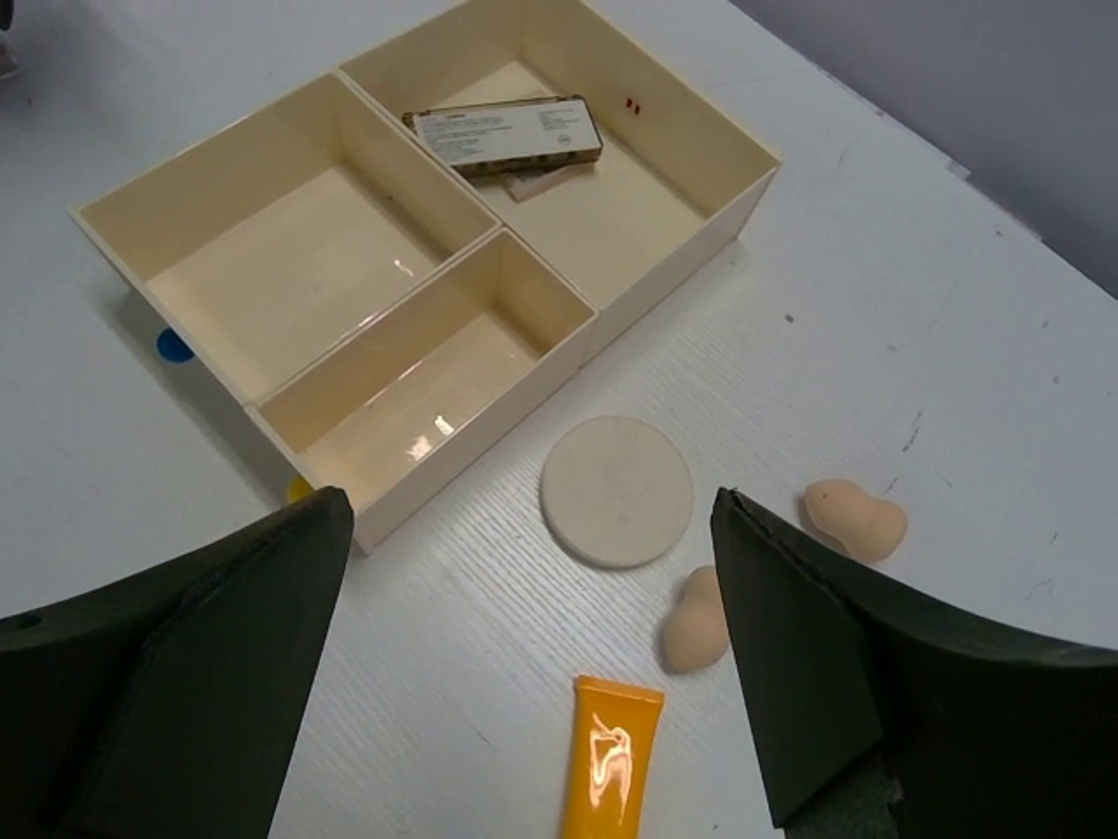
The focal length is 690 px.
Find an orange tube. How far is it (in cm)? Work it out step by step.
Location: (608, 766)
Edges: (569, 756), (648, 762)
Apparent size = √((648 − 569)² + (762 − 756)²) = 79 px
Actual size ≈ 3.9 cm
Distance from the camera = focal length × actual size ÷ apparent size = 690 × 3.9 ÷ 79 = 34.1 cm
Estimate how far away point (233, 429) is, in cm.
38.5
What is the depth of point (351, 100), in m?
0.405
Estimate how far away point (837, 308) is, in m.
0.475
